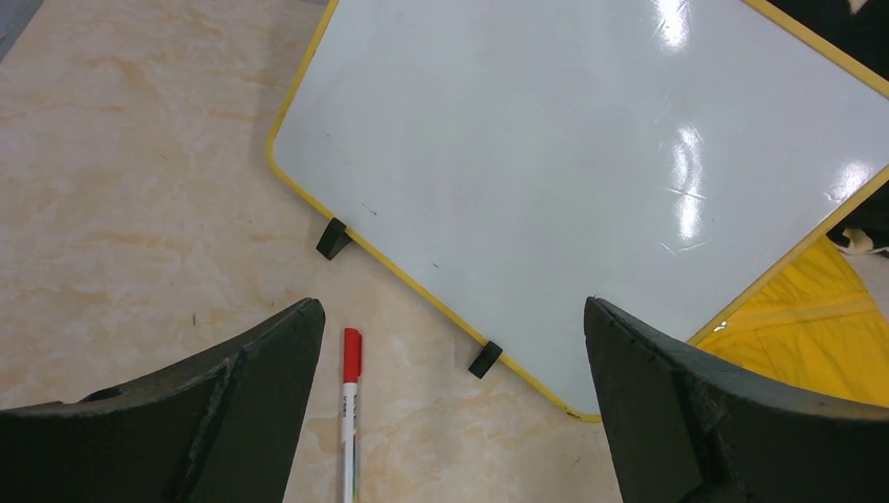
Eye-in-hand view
Operator question: is the marker on the right of the gripper?

Nope.

Is the gap between the fingertips and the board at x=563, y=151 smaller than 40 cm?

Yep.

How far are the pincers' tips from the yellow cloth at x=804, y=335?

About 40 cm straight-line.

Determine if the end effector, advanced 20 cm along its pointing direction, would still be short of the marker.

Nope.

